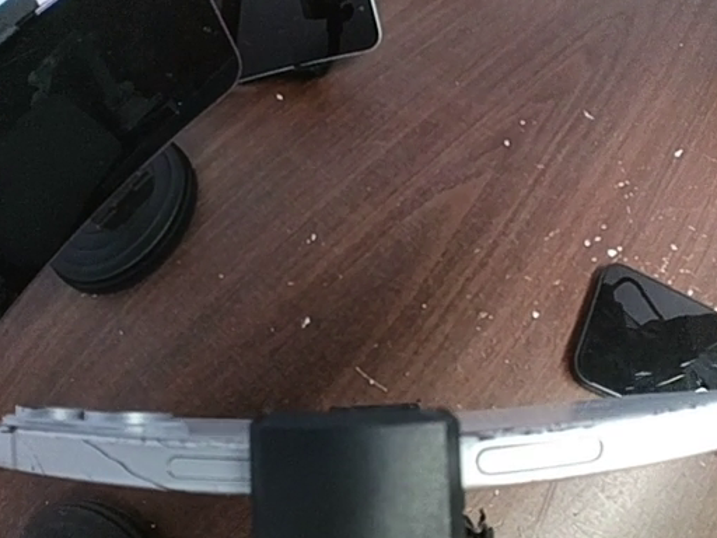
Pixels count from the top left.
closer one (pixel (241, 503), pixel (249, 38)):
pixel (241, 503)
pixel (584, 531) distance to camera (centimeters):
18.2
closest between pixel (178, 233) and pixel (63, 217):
pixel (63, 217)
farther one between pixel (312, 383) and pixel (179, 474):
pixel (312, 383)
